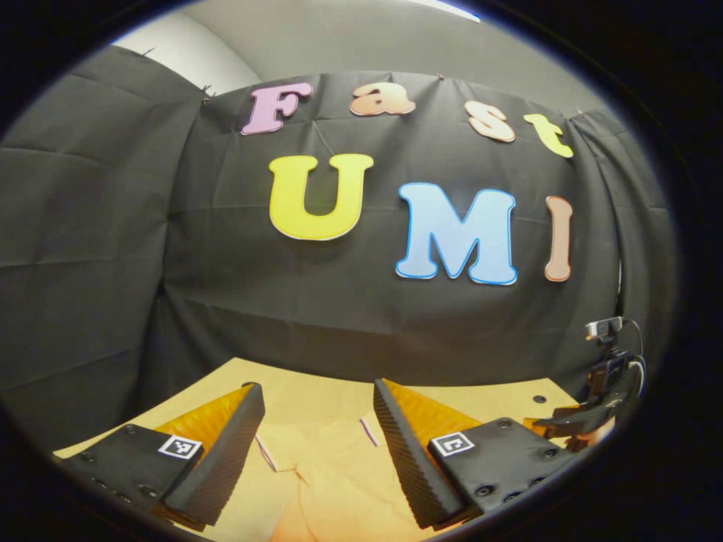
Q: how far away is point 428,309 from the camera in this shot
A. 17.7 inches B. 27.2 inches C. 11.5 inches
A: B.
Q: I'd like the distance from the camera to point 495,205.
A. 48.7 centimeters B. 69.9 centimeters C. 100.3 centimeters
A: B.
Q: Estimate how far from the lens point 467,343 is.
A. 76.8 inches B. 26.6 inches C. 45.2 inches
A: B.
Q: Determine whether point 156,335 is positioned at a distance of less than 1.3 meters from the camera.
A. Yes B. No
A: A.
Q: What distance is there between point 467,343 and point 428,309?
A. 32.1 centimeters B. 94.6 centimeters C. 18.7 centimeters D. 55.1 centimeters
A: C.
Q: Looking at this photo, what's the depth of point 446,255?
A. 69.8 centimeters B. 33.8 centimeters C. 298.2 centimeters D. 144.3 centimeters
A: A.
